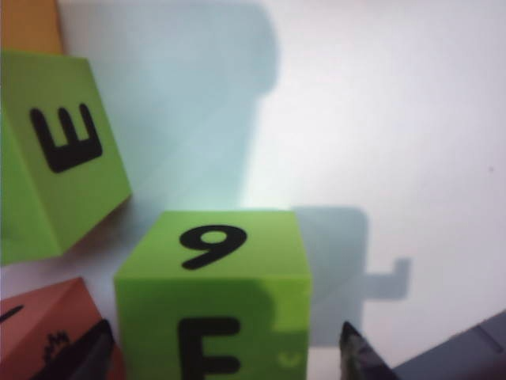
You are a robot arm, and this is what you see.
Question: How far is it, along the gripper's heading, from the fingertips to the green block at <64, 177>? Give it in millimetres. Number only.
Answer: 22

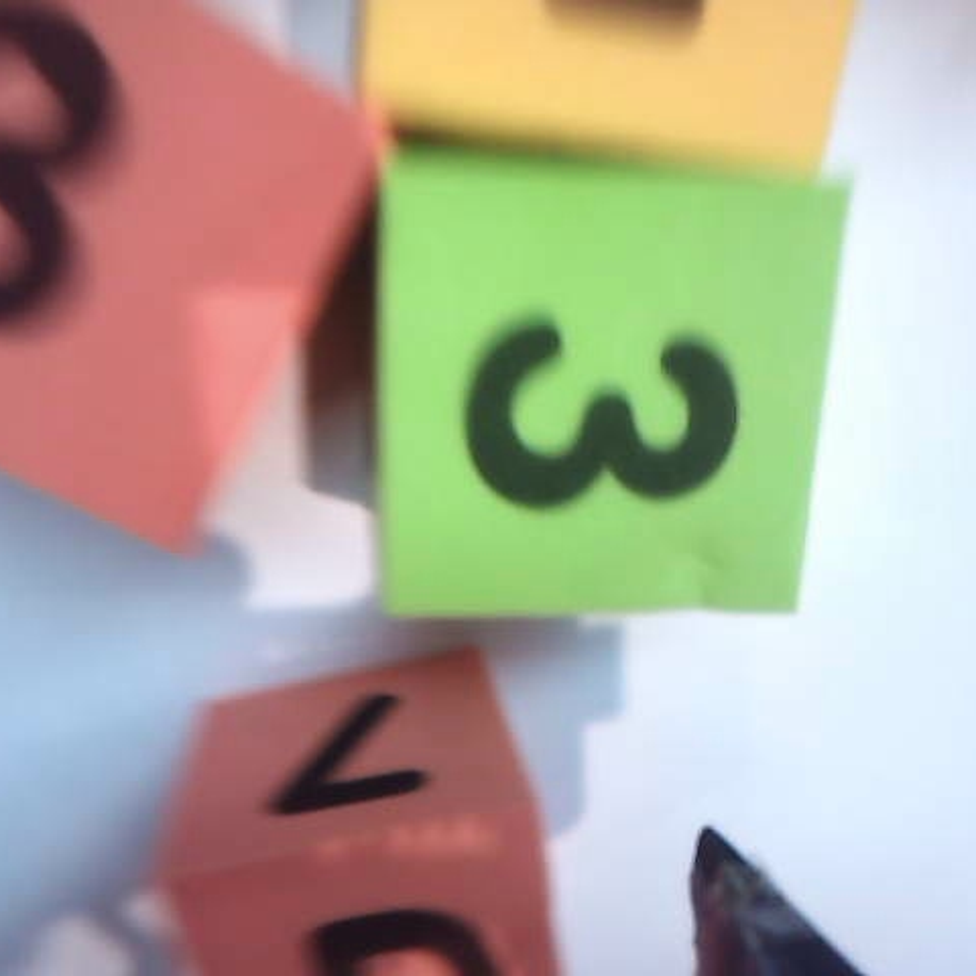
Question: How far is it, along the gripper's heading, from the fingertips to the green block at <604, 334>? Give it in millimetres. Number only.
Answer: 33

